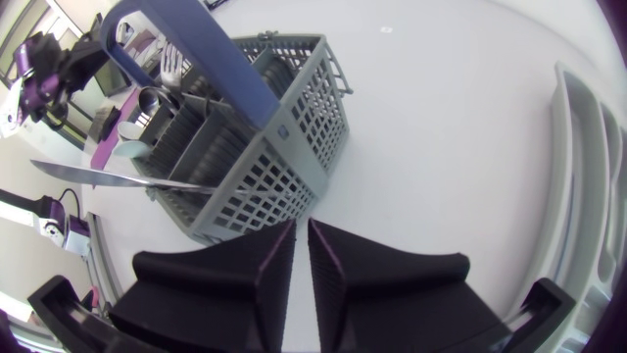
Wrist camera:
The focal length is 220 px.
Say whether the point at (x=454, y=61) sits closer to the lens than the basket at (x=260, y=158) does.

No.

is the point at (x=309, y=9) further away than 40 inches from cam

No.

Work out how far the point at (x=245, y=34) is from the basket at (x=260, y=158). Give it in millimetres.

Roughly 462 millimetres.

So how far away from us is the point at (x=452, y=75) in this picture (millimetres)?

Roughly 218 millimetres.

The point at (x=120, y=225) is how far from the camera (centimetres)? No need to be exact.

Roughly 32 centimetres.

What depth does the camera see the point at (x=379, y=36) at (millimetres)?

Roughly 290 millimetres.

